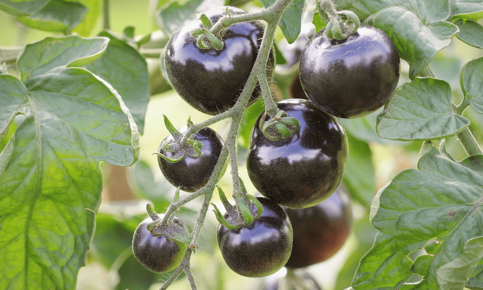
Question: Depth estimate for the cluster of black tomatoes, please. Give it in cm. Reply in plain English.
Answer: 23.6 cm from the camera.

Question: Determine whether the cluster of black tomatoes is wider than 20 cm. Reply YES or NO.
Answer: NO.

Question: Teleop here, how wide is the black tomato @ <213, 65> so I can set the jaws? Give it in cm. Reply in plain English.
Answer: Probably around 4.3 cm.

